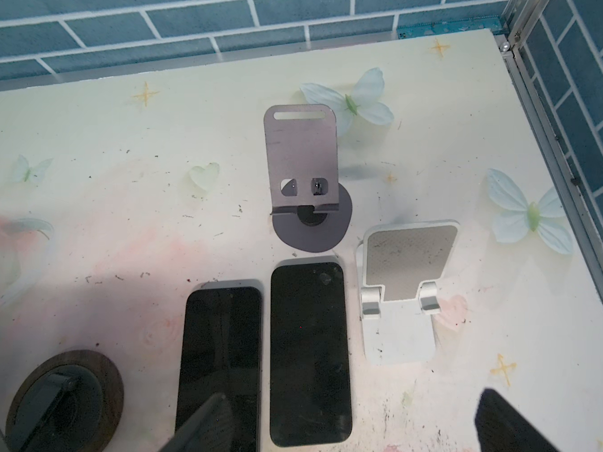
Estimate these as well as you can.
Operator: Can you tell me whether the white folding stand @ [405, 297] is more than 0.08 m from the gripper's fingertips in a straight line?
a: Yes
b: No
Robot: a
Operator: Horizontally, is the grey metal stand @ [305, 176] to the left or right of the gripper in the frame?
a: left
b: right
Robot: a
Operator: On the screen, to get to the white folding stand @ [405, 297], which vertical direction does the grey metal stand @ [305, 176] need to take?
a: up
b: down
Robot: b
